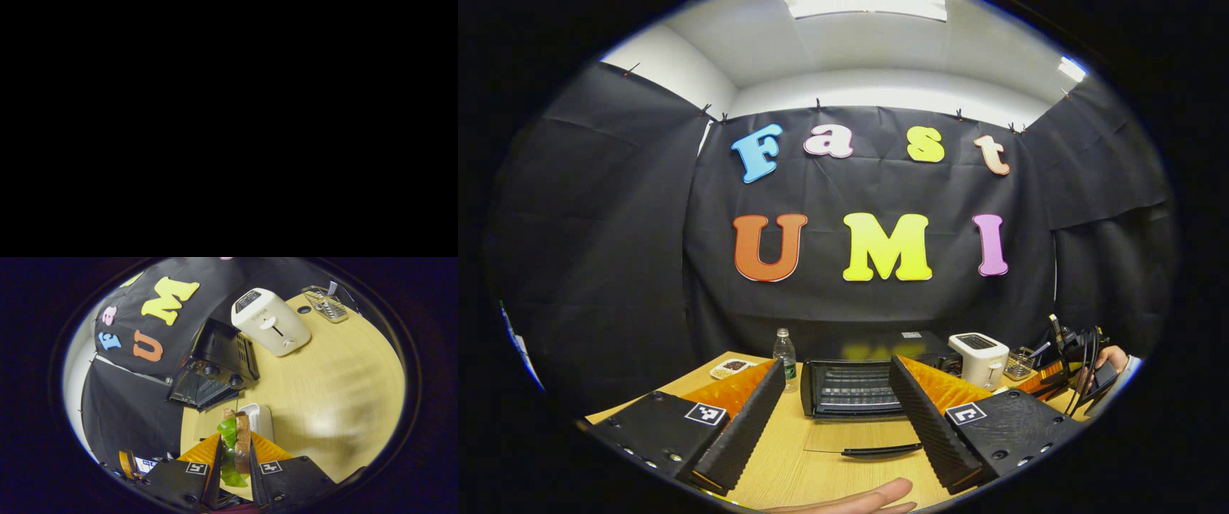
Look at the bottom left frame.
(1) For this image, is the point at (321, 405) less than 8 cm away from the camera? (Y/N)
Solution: N
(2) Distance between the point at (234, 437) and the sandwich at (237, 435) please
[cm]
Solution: 0.6
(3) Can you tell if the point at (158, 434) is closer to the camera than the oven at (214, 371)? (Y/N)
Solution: N
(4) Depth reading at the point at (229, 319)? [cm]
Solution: 52.4
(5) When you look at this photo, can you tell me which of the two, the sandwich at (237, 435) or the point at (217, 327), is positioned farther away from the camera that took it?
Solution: point at (217, 327)
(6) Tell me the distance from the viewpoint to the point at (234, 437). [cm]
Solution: 10.4
